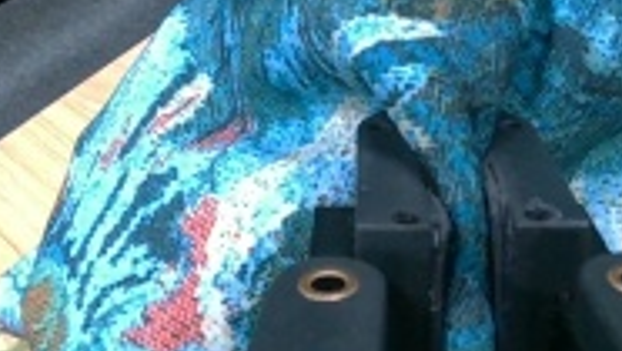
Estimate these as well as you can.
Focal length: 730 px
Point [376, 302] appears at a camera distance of 6.7 cm.
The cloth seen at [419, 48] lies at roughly 8.6 cm from the camera.
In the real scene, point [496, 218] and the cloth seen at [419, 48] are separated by 2.2 cm, point to point.
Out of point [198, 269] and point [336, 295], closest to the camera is point [336, 295].
